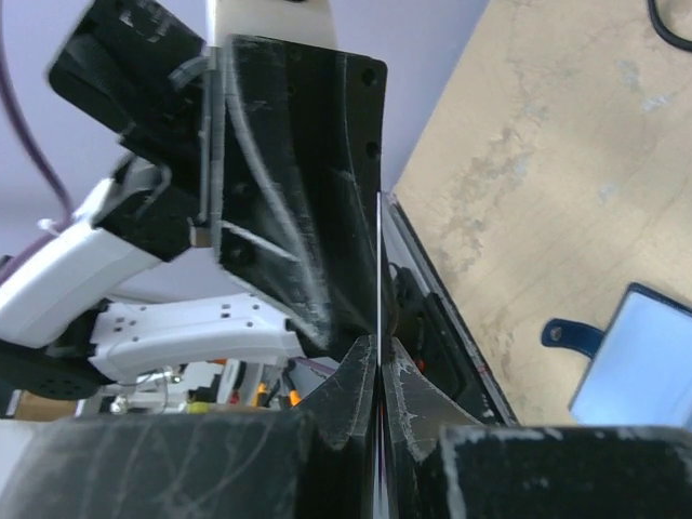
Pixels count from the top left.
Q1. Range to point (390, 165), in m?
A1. The camera is 0.715 meters from point (390, 165).

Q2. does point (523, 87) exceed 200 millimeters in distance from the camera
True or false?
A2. true

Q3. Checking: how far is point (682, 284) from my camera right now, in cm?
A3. 27.0 centimeters from the camera.

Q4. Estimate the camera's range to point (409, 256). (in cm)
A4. About 59.8 centimeters.

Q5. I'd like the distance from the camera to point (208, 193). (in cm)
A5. The camera is 20.9 centimeters from point (208, 193).

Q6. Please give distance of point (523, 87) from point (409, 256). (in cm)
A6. About 24.0 centimeters.

